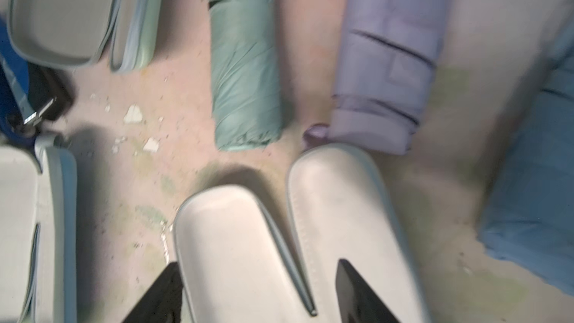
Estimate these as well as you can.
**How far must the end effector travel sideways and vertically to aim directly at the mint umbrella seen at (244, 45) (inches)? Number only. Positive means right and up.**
[-0.3, 2.0]

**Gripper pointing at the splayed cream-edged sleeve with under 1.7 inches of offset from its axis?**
no

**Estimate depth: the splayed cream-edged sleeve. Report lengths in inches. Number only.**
8.3

